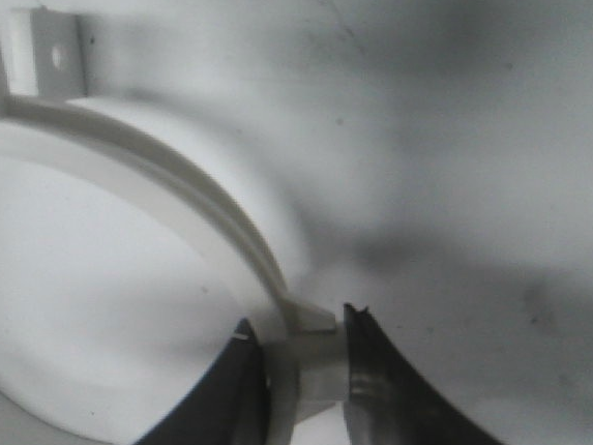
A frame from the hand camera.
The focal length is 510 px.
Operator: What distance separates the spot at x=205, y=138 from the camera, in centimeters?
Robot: 13.4 cm
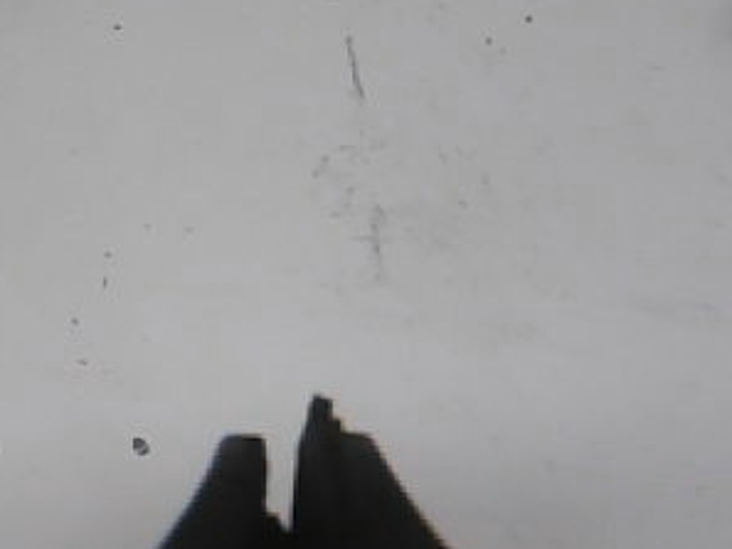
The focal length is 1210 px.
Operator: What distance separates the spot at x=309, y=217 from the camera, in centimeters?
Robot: 33.4 cm
